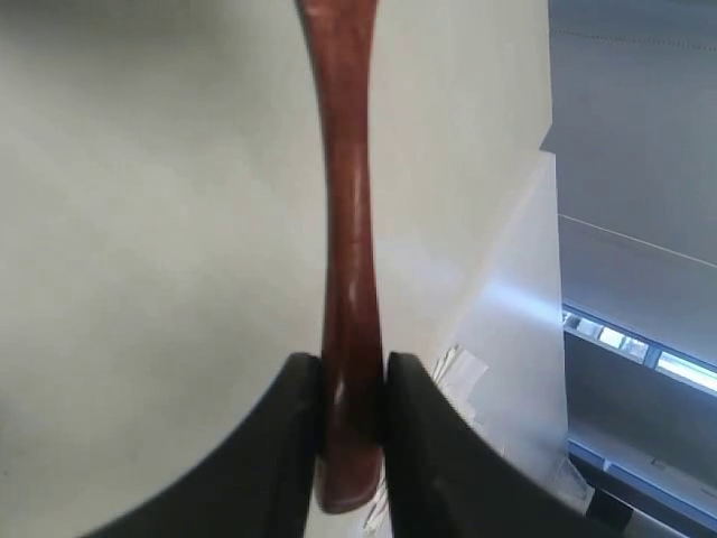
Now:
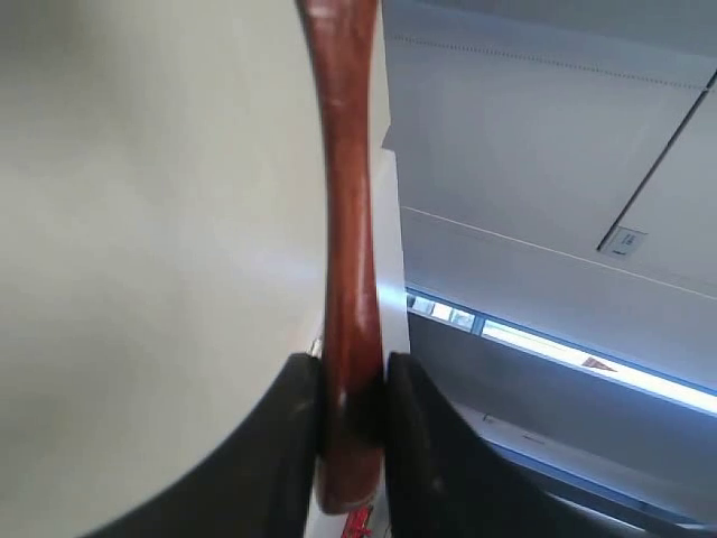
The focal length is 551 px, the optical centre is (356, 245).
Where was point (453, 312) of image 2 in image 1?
[624, 339]
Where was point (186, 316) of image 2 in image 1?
[316, 307]
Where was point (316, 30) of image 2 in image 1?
moved
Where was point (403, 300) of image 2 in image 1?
[561, 320]
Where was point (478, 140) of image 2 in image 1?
[661, 146]
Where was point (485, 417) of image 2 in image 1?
[654, 461]
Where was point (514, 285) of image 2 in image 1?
[699, 314]
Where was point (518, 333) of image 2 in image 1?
[700, 370]
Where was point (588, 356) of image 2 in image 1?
out of view
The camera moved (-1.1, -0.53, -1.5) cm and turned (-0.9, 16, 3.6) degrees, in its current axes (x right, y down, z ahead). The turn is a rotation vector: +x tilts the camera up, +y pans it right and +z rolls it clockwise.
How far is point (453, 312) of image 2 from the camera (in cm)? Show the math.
Same point in image 1: (624, 339)
Lens distortion: small
With the camera's turn undone = (624, 339) rotated by (0.9, -16, -3.6) degrees = (457, 311)
Disparity in x = 457 - 453 = 4 px, too small to triangulate
Depth ~ 220.9 cm
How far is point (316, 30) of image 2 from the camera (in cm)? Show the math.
Same point in image 1: it moved, so can't triangulate
Depth ~ 9.5 cm
